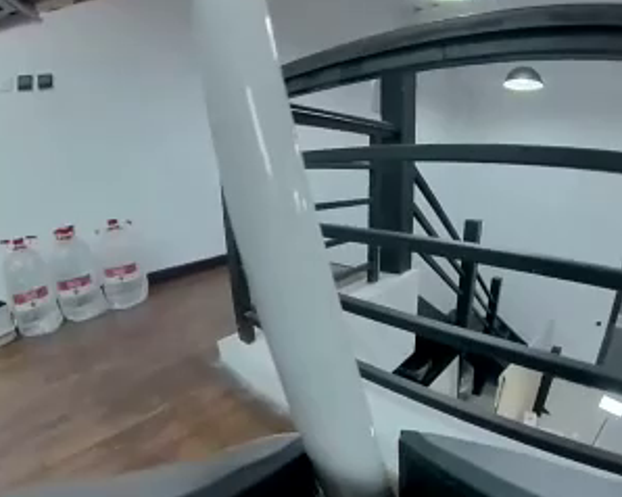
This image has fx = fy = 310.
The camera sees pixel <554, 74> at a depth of 3.89 m.
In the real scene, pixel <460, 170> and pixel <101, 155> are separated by 5.43 m, point to point.
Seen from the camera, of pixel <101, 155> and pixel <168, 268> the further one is pixel <168, 268>.
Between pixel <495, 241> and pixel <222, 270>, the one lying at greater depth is pixel <495, 241>.
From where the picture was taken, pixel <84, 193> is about 1.85 m away.
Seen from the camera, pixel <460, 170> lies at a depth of 5.38 m.
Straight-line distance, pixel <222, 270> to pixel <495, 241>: 4.83 m.
